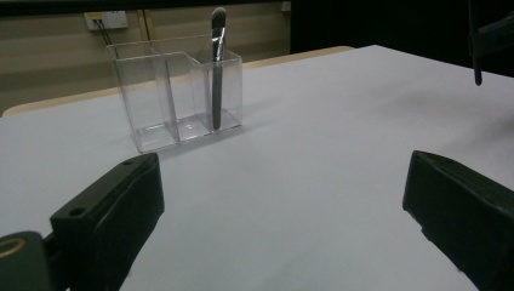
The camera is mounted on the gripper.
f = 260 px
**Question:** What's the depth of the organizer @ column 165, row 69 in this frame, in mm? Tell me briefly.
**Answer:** The organizer @ column 165, row 69 is at a depth of 246mm.

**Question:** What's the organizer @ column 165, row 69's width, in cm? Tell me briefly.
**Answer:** The physical width of the organizer @ column 165, row 69 comes out to 12.3cm.

